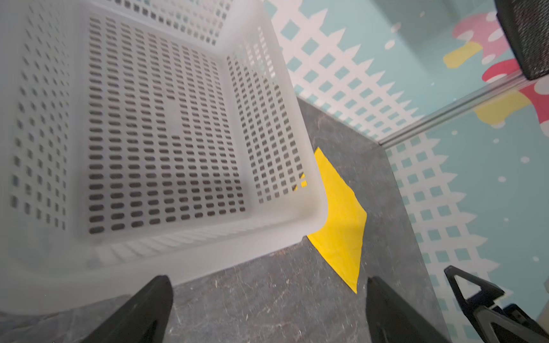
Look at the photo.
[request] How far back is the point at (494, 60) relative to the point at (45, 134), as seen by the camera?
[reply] 413 millimetres.
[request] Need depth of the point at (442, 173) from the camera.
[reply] 713 millimetres.
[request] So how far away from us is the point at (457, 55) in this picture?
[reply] 536 millimetres.
